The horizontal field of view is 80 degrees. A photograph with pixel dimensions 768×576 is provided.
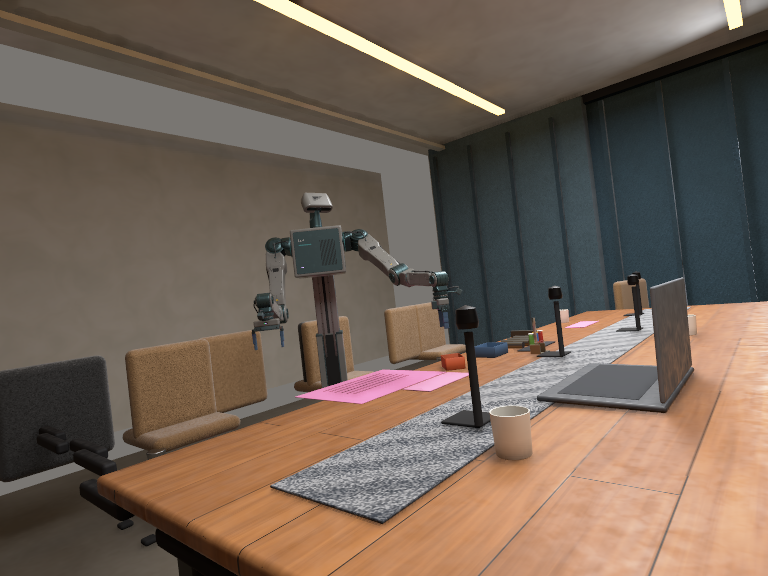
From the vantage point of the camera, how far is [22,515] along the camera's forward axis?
2.85 m

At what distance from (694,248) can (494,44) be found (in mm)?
3181

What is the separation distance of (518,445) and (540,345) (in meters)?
1.37

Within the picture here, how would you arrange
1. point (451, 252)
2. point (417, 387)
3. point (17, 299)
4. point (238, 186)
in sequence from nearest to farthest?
point (417, 387)
point (17, 299)
point (238, 186)
point (451, 252)

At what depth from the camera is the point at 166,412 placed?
2798mm

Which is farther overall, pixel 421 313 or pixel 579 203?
pixel 579 203

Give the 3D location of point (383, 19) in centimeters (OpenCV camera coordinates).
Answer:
(-0.4, -213.5, 364.1)

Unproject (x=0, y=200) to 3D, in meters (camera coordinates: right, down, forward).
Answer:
(-3.539, -0.807, 4.226)

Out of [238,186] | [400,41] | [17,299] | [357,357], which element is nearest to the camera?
[400,41]

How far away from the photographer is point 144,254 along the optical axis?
5143 mm

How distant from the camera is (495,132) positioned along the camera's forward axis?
20.958 feet

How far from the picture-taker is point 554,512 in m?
0.74

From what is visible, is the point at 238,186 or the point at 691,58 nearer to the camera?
the point at 691,58

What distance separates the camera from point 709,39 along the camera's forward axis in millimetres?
4607

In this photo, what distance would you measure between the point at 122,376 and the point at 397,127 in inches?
174.68

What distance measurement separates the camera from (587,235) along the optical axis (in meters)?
5.69

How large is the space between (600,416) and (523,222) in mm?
5332

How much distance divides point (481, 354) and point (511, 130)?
15.761ft

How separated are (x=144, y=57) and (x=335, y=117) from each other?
2091mm

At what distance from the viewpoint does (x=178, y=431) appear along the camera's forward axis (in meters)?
2.65

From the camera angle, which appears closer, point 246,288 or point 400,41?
point 400,41

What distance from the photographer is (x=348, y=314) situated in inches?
293.81

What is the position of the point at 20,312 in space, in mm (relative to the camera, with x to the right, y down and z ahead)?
(-3382, 228, 4261)
